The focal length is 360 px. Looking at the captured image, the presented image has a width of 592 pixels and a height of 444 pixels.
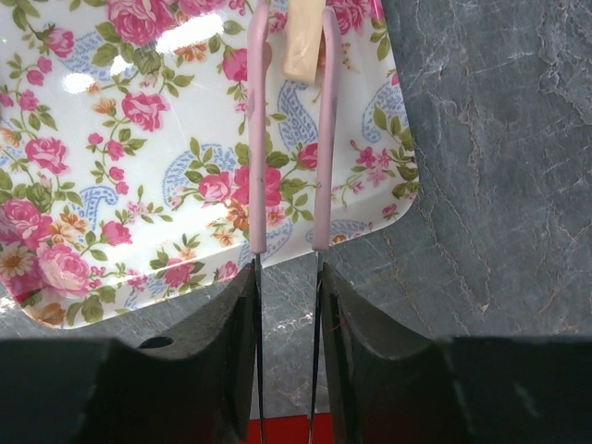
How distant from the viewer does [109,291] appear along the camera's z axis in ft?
0.648

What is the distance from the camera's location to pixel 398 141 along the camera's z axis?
0.171 m

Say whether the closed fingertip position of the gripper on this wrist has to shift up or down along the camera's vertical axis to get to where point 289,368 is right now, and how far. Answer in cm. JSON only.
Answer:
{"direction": "down", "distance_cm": 7.0}

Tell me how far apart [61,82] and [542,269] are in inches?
10.80

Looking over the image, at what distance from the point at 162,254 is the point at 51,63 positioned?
0.336ft

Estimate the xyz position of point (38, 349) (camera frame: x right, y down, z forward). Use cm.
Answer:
(-2.4, 1.2, 3.4)

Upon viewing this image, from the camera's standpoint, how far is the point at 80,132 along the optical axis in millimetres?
171

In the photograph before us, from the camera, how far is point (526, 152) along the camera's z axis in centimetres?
18.9

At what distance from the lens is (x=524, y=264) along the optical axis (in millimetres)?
210

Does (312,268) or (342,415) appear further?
(312,268)

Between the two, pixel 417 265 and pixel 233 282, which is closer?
pixel 233 282

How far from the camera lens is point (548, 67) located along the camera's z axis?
176 millimetres

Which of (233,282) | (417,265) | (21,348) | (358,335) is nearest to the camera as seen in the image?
(21,348)

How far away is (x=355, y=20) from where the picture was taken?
16.1 centimetres

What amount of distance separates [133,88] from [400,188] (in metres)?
0.136

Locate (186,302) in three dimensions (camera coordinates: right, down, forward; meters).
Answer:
(-0.062, 0.045, 0.207)

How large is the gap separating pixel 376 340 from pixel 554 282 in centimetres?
20.0

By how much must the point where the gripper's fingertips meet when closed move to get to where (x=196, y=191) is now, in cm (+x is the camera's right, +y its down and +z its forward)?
(-4.7, -3.6, 3.5)

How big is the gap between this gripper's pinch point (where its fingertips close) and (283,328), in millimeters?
79

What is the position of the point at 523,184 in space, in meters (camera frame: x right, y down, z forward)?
(0.125, -0.021, 0.195)

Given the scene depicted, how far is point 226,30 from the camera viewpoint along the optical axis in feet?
0.528

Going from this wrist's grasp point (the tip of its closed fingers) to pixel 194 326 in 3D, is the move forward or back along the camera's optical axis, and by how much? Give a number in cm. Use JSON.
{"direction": "back", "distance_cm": 6.3}

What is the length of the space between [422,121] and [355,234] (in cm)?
6.6

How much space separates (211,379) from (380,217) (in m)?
0.136

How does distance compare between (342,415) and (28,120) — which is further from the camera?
(28,120)

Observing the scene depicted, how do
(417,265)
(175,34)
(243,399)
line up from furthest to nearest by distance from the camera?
(417,265) → (175,34) → (243,399)

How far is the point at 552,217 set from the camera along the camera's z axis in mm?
202
